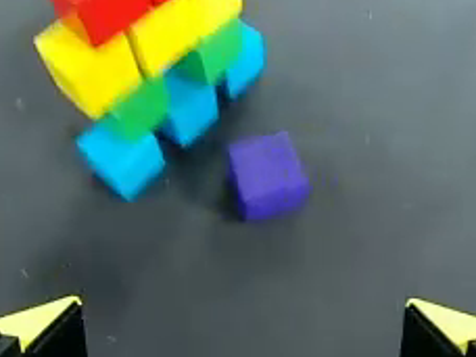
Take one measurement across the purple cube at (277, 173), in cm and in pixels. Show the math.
Physical size: about 3.2 cm
Endpoints: (235, 184), (302, 167)
Apparent size = sqrt((302 - 235)^2 + (184 - 167)^2) = 69 px
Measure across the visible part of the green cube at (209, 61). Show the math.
Physical size: about 3.5 cm
Endpoints: (191, 78), (241, 33)
Apparent size = sqrt((241 - 191)^2 + (78 - 33)^2) = 67 px
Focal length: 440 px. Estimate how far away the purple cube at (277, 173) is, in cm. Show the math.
Distance from the camera = focal length * physical size / apparent size = 440 * 3.2 / 69 = 20.4 cm
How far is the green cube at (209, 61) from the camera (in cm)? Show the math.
Distance from the camera = focal length * physical size / apparent size = 440 * 3.5 / 67 = 23.0 cm
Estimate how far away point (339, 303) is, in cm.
20.0
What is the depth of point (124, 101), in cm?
18.9
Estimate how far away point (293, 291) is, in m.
0.205
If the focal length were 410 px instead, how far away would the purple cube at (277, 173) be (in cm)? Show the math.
Distance from the camera = focal length * physical size / apparent size = 410 * 3.2 / 69 = 19.0 cm
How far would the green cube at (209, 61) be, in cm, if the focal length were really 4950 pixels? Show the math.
Distance from the camera = focal length * physical size / apparent size = 4950 * 3.5 / 67 = 258.6 cm
